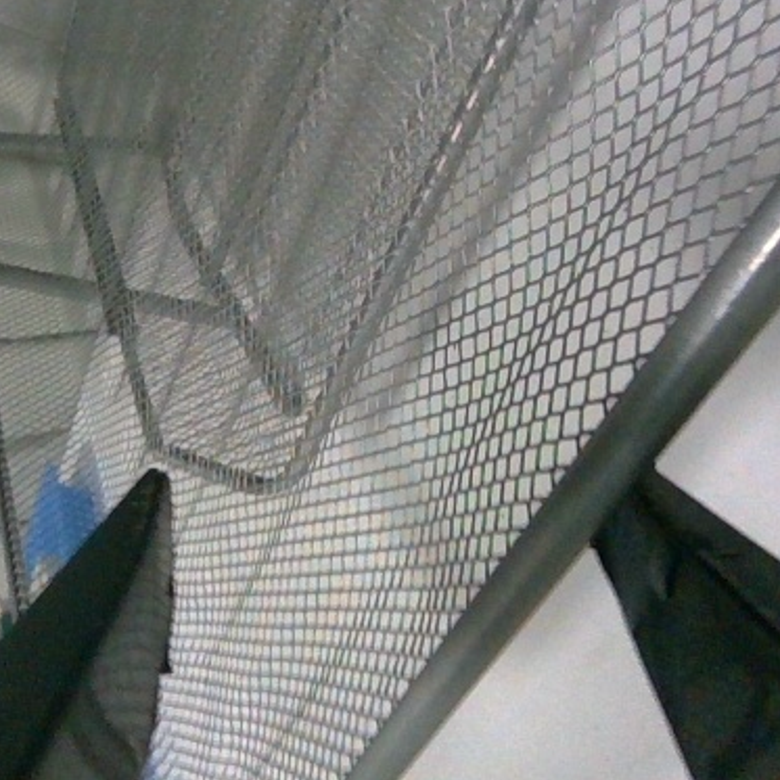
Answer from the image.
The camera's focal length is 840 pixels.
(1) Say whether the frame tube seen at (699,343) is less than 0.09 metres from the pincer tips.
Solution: Yes.
